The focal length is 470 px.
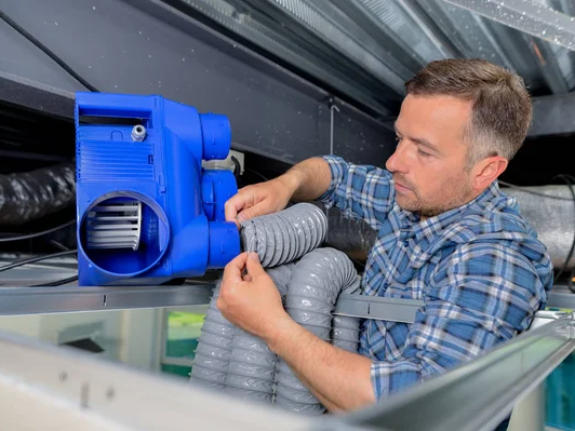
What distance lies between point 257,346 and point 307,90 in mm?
1078

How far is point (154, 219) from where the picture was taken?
2.88 ft

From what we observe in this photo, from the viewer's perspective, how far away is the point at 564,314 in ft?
2.65

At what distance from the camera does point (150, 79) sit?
1.23 metres

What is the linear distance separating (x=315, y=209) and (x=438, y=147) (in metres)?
0.29

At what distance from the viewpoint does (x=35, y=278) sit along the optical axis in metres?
1.09

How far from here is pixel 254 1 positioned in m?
1.27

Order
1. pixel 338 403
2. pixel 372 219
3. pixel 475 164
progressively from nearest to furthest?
pixel 338 403 < pixel 475 164 < pixel 372 219

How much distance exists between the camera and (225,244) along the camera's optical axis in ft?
2.89

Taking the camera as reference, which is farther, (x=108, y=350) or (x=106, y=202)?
(x=108, y=350)

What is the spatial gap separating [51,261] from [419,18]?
1.30 meters

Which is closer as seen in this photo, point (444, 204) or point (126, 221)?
point (126, 221)

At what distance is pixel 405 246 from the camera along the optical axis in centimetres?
107

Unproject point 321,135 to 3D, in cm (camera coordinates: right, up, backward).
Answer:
(13, 31, -181)

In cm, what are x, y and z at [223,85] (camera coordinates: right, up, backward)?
(-19, 39, -142)

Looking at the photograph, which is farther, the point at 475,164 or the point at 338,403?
the point at 475,164

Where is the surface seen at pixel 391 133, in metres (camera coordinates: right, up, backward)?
(0.50, 0.39, -2.27)

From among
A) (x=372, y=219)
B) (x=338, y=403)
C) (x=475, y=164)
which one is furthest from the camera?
(x=372, y=219)

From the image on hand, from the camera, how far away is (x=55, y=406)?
0.36 metres

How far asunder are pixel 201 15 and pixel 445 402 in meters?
1.27

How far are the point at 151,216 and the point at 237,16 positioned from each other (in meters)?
0.73

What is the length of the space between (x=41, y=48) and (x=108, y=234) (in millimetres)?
450

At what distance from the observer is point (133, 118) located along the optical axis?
0.93 meters
